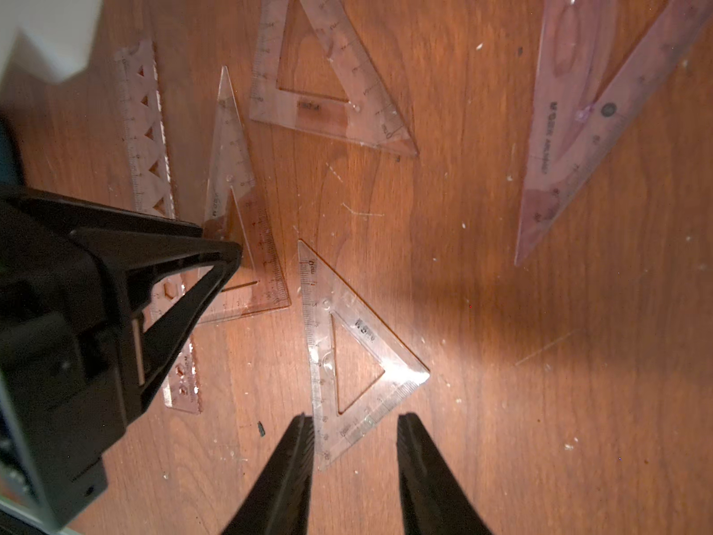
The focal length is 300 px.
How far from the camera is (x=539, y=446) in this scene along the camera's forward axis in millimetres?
127

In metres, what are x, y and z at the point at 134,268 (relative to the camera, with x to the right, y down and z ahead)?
(-0.080, 0.000, 0.109)

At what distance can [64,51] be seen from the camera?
0.604ft

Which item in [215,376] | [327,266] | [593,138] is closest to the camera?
[593,138]

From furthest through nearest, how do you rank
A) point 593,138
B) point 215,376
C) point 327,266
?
point 215,376 → point 327,266 → point 593,138

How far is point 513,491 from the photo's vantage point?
134mm

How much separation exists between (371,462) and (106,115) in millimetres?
240

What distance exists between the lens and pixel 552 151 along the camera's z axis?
108 mm

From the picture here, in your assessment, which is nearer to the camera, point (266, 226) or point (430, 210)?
point (430, 210)

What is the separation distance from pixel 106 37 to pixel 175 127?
0.068 meters

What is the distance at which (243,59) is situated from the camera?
144mm

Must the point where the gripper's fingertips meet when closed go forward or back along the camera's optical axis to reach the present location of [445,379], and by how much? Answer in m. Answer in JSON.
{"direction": "forward", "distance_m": 0.040}

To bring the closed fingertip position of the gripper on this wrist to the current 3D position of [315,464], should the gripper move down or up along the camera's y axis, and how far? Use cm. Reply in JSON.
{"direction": "down", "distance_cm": 5.3}

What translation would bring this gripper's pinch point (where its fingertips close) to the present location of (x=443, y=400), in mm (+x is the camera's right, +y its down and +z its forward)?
(38, 7, 42)

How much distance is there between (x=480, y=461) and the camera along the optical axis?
137mm

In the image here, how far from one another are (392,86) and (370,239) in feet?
0.197

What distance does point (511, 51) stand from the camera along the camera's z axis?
10.7 cm

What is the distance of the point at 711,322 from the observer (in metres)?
0.101

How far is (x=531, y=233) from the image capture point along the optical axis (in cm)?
11.4

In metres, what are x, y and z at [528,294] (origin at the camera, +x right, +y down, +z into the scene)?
(0.068, 0.010, 0.118)

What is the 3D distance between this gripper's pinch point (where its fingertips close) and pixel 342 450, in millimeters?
77

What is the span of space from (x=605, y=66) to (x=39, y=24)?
0.306 m

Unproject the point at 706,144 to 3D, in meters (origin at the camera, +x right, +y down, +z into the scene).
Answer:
(0.112, -0.037, 0.094)

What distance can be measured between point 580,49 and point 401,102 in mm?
63

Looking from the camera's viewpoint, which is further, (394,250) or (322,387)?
(322,387)

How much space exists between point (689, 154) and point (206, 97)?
201mm

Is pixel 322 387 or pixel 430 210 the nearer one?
pixel 430 210
